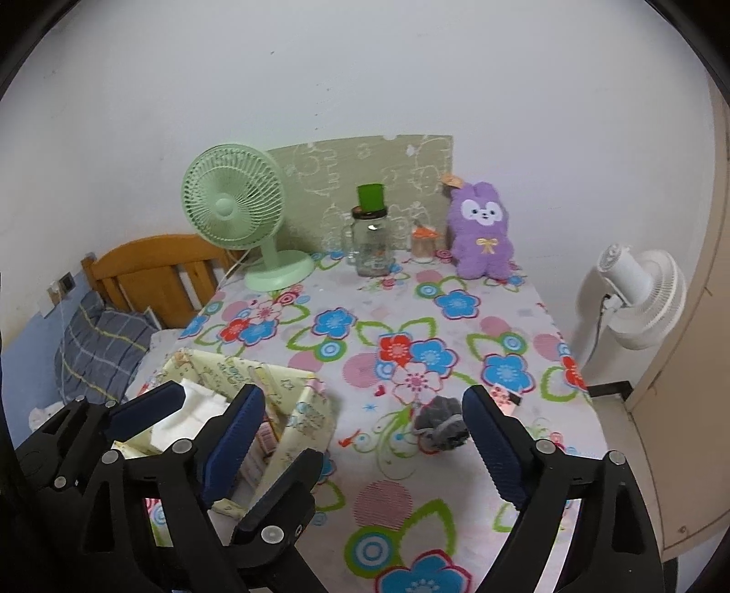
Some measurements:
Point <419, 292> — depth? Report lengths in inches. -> Looks like 20.5 in.
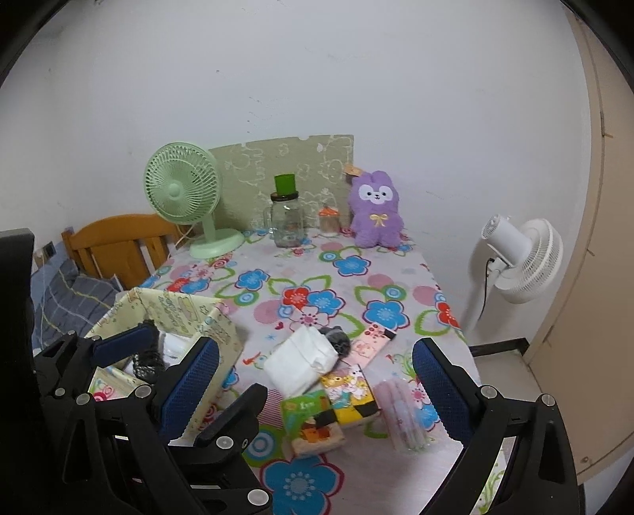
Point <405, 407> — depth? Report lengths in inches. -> Looks like 9.0 in.
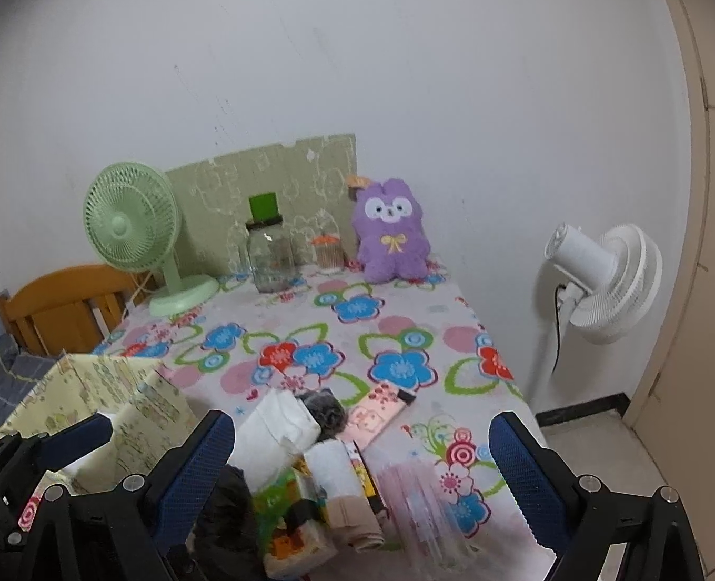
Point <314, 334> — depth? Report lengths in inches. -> Looks like 18.1 in.
